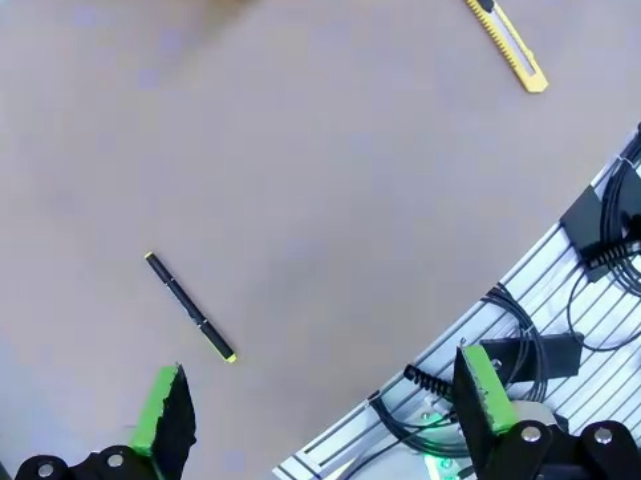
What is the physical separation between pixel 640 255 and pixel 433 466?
1.261ft

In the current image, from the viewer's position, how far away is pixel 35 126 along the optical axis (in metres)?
0.435

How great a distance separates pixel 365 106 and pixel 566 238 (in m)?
0.336

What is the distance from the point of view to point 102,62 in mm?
422

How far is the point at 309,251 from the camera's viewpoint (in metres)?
0.440

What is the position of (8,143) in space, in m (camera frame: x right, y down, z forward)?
(-0.339, -0.104, 0.440)

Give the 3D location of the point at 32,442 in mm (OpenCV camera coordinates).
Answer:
(-1099, 803, 1512)

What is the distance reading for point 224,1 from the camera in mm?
408

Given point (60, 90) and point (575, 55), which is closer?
point (575, 55)

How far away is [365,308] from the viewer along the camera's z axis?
0.445 metres

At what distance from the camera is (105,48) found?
1.375 ft

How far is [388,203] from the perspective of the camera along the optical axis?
0.430m

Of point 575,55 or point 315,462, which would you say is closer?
point 575,55

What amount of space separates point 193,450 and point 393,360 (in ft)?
0.783

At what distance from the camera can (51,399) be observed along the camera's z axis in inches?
19.03

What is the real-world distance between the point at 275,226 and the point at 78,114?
0.231 metres

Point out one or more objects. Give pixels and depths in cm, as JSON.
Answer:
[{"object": "table", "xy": [327, 190], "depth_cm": 43.1}, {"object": "black pen", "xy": [191, 309], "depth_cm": 44.6}]

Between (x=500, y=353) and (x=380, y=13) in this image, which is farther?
(x=500, y=353)
